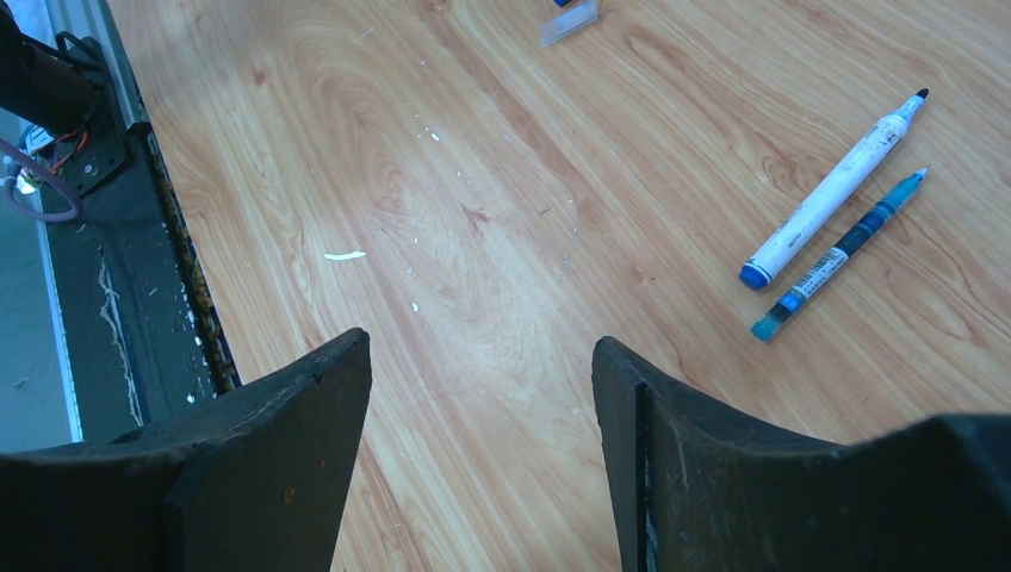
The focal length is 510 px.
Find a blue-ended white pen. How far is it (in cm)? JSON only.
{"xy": [760, 271], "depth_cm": 26.0}
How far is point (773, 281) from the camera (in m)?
0.27
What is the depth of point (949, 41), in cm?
27.7
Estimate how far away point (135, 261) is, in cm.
42.7
